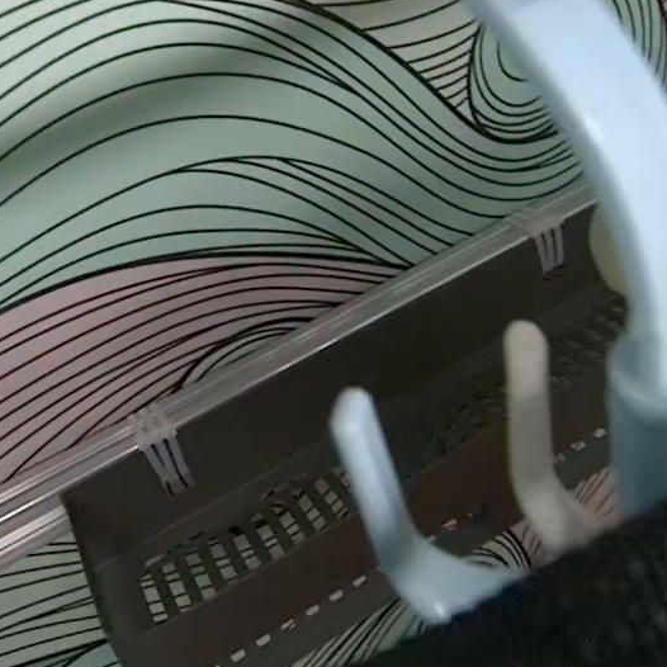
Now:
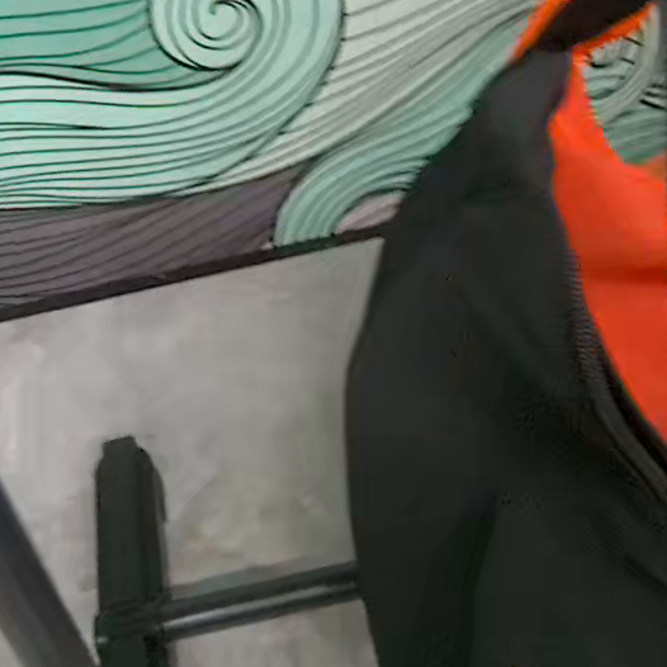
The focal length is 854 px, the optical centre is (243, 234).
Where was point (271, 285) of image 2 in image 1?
out of view
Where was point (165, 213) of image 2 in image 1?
out of view
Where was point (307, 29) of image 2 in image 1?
out of view
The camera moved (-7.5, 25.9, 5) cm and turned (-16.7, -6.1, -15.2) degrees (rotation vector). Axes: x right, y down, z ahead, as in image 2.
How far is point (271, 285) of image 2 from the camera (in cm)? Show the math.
Match in image 1: out of view, so can't triangulate
Depth by eye: about 67.1 cm
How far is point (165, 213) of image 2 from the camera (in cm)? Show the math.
Match in image 1: out of view, so can't triangulate
Depth by eye: about 70.3 cm
